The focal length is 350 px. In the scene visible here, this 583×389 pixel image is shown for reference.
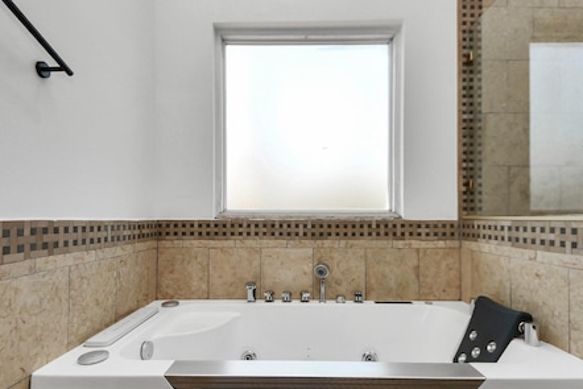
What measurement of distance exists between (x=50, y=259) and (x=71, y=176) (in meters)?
0.27

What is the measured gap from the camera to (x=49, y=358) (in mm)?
948

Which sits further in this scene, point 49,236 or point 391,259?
point 391,259

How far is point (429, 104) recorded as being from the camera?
1839 millimetres

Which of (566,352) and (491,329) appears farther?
(491,329)

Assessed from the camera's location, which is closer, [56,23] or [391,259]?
[56,23]

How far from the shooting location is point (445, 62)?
184 cm

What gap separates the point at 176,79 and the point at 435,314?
1.73 metres

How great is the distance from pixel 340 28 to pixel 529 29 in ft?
2.80

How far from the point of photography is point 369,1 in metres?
1.85

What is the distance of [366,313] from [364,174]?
2.40 ft

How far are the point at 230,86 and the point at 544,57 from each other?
4.87 feet

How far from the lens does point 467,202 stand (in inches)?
70.7

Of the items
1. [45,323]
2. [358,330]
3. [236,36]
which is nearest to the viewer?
[45,323]

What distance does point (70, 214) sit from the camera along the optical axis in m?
1.09

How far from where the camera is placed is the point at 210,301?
5.65ft

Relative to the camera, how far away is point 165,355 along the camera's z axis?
129cm

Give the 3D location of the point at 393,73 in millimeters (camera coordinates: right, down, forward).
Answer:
(545, -643, 1923)

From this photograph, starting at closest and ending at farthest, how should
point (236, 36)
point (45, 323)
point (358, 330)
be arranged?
point (45, 323) → point (358, 330) → point (236, 36)

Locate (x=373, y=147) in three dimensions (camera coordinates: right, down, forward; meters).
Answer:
(0.45, -0.25, 1.94)

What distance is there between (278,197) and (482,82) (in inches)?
46.0

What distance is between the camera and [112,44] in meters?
1.41

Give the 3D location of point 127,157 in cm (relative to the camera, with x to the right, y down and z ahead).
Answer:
(-70, -15, 150)
